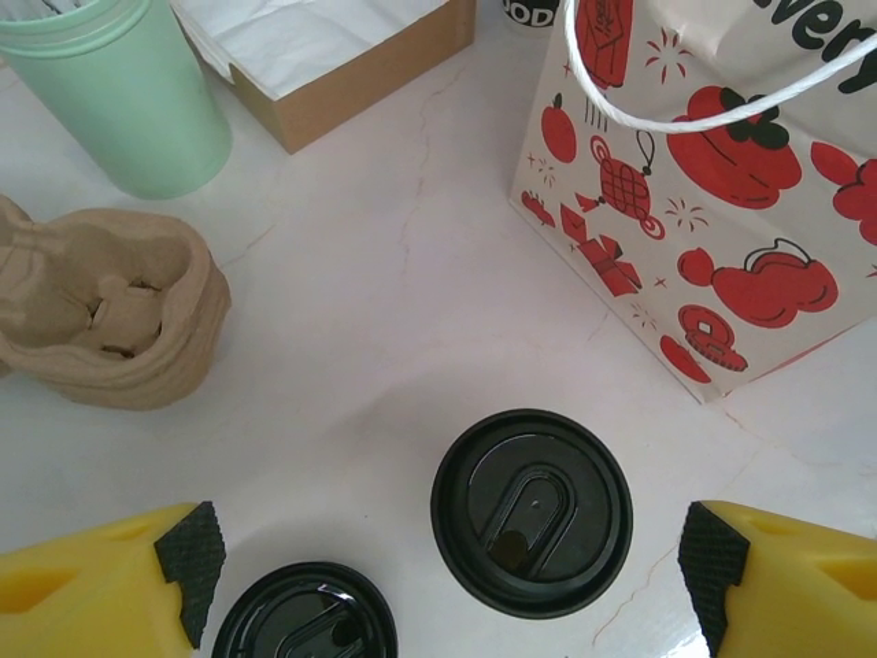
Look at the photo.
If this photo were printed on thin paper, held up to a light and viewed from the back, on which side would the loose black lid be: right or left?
right
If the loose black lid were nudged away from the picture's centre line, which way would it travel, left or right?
left
